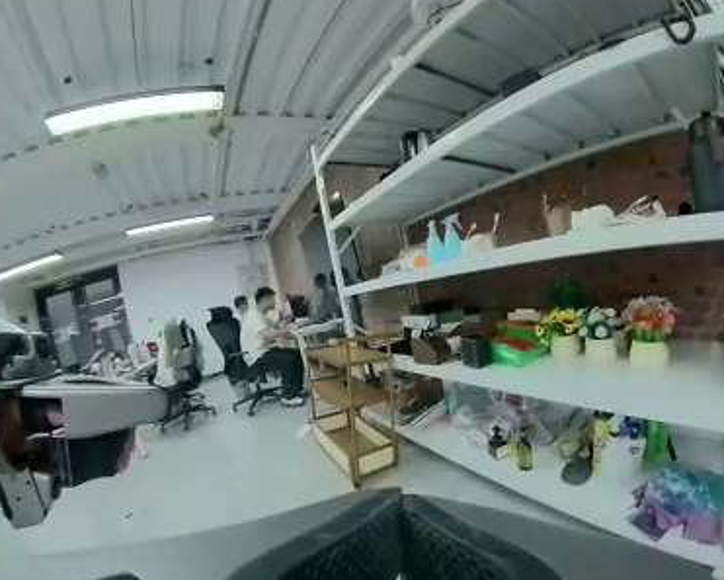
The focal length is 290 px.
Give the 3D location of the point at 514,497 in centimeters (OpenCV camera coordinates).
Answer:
(63.3, 86.3, 94.5)

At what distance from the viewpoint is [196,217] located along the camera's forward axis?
3938 millimetres

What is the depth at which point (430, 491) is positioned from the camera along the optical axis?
1.160 metres

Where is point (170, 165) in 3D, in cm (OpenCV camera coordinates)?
(-215.1, -145.7, 310.2)

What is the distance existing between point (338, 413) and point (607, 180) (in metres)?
2.062

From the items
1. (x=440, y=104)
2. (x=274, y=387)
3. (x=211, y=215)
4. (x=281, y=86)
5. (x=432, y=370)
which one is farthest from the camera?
(x=211, y=215)

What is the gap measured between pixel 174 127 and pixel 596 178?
10.301 feet

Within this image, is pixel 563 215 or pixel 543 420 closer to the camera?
pixel 563 215

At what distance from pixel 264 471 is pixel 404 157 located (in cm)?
197.0

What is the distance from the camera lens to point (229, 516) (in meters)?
1.251

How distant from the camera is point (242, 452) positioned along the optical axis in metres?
2.014

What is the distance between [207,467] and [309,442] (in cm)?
80.9

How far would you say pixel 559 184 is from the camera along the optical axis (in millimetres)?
1187

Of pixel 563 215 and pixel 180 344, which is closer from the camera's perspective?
pixel 563 215

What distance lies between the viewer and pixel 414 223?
207.7cm

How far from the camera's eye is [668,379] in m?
0.522

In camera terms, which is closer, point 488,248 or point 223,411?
point 488,248

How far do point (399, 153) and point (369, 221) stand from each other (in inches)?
19.85

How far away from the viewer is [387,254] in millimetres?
2468

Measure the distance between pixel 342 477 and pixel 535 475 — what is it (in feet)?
3.416

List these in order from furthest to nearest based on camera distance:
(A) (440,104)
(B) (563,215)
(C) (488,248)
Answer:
(A) (440,104), (C) (488,248), (B) (563,215)

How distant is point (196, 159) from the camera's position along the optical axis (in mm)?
3167

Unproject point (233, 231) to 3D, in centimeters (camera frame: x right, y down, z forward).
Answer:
(-241.7, -114.0, 555.5)
